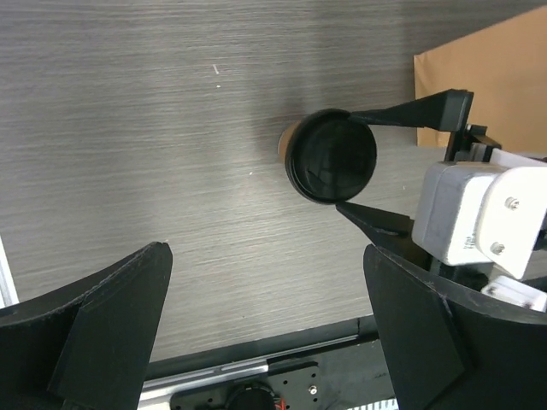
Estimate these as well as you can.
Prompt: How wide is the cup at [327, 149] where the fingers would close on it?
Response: around 8.6cm

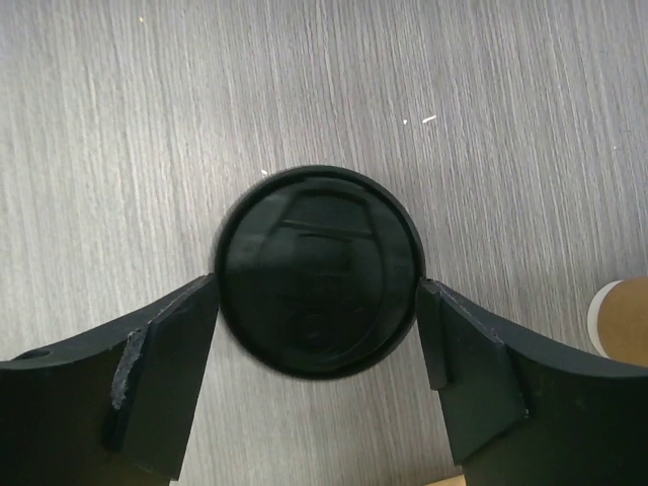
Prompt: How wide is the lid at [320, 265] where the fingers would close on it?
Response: around 8.0cm

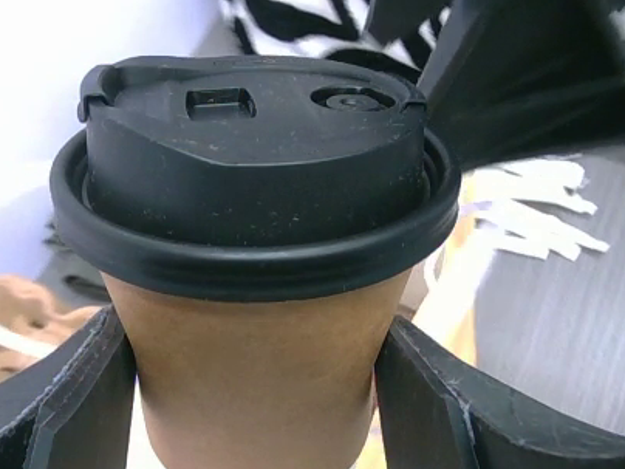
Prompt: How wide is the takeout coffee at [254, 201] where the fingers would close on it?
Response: around 6.8cm

